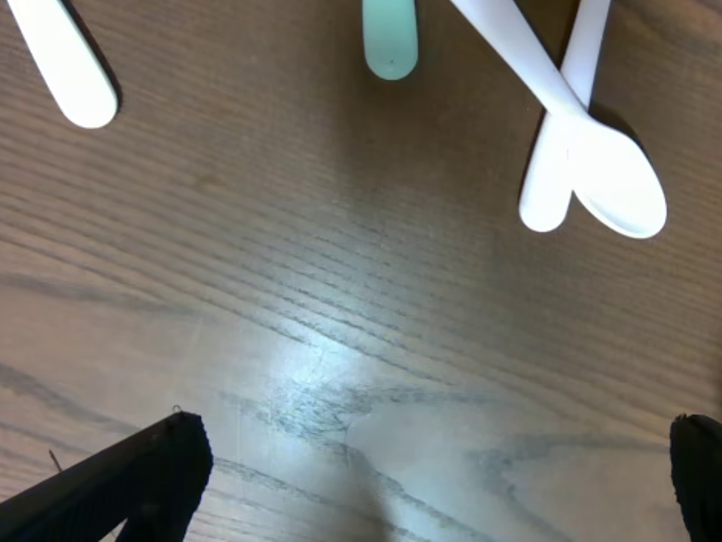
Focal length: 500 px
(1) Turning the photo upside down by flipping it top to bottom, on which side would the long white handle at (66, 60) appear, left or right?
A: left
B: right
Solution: A
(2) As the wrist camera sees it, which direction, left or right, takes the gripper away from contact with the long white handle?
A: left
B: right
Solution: B
